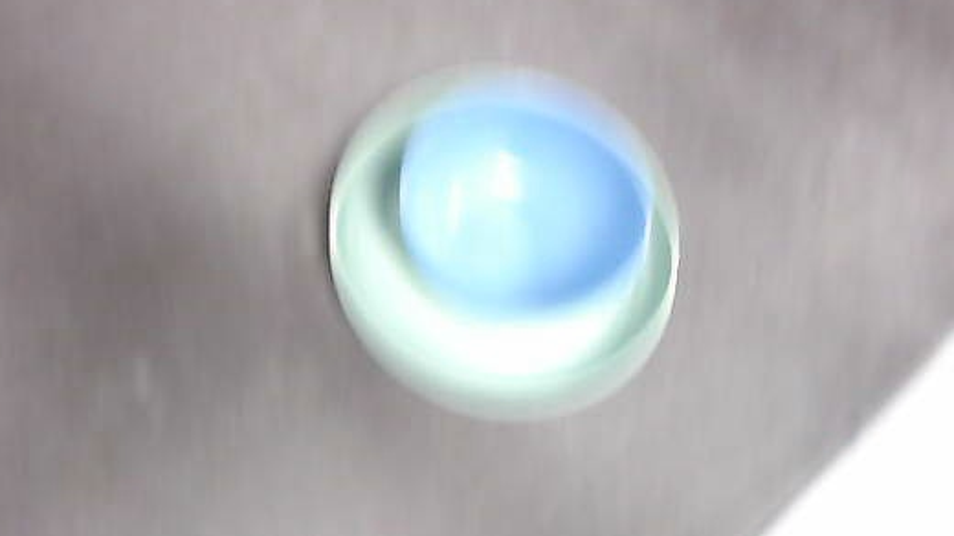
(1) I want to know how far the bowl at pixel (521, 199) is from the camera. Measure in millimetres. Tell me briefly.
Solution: The bowl at pixel (521, 199) has a depth from the camera of 490mm.
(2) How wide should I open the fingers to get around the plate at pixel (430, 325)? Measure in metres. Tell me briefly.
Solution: The plate at pixel (430, 325) is approximately 0.212m in width.
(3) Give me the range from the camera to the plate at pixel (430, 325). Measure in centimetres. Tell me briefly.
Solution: In this image, the depth of the plate at pixel (430, 325) is roughly 46.5cm.
